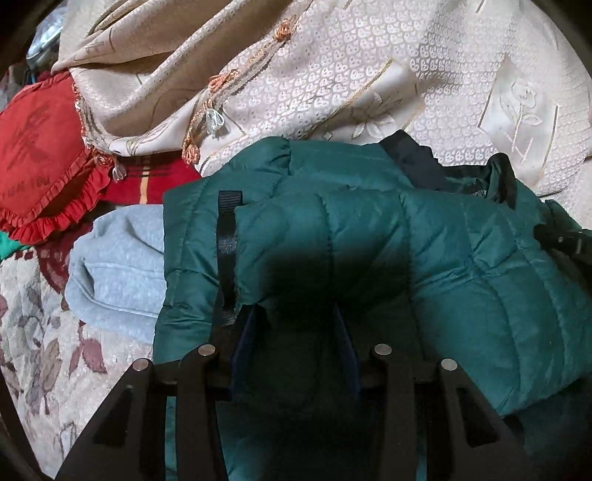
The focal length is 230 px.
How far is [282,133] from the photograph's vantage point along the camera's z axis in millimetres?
185

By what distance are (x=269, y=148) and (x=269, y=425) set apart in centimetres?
17.9

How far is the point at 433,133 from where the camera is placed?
0.188 metres

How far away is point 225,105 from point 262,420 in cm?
25.5

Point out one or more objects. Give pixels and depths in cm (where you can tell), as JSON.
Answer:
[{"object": "cream embroidered bedspread", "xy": [370, 74], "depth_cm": 15.2}, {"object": "floral cover", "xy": [48, 351]}, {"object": "light blue fleece garment", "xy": [118, 266], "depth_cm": 17.3}, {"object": "dark green quilted puffer jacket", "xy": [425, 241], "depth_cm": 10.8}, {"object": "red frilled cushion", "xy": [40, 147]}]

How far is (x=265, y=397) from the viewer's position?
0.090 m

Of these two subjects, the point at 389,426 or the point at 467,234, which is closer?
the point at 389,426

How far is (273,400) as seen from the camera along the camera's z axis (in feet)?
0.293

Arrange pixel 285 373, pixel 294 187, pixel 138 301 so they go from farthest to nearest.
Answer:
pixel 138 301 > pixel 294 187 > pixel 285 373

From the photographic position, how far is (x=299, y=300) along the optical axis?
10.3 cm

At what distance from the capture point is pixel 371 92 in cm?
15.6

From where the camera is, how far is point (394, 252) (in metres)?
0.107

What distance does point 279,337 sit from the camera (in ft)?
0.337

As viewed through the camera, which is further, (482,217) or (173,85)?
(173,85)

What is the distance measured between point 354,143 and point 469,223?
13.6 cm

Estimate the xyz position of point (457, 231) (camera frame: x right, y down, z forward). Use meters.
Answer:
(0.092, -0.010, 0.106)

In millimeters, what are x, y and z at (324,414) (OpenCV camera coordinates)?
(13, 76, 84)

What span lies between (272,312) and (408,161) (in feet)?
0.499
